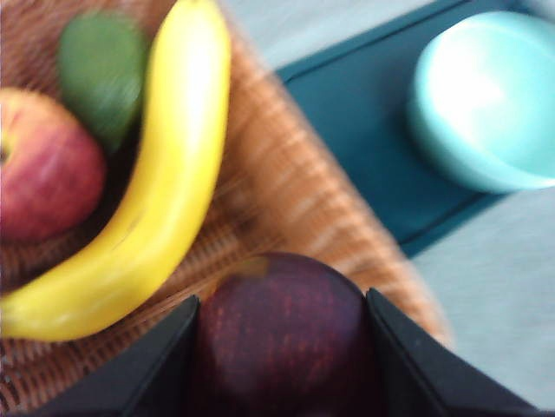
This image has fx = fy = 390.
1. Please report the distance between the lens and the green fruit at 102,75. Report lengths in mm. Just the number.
210
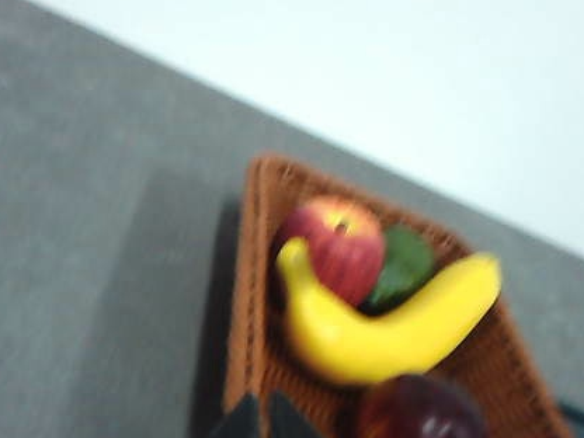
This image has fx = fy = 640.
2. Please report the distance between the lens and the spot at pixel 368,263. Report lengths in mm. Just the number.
381
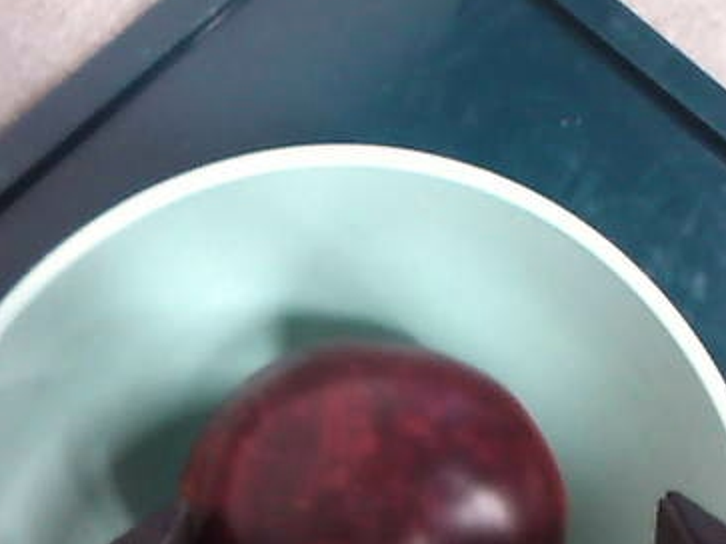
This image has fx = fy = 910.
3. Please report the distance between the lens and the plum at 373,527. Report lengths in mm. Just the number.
118
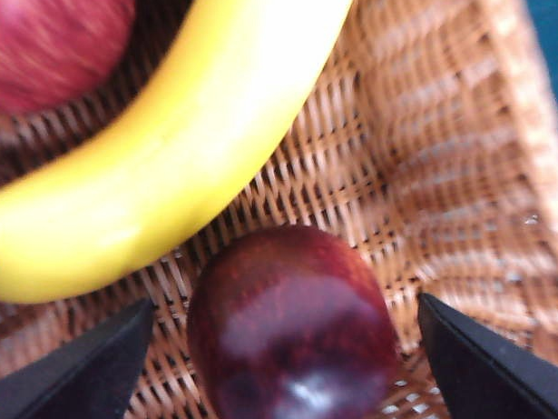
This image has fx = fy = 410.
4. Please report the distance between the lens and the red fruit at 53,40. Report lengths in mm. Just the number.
101
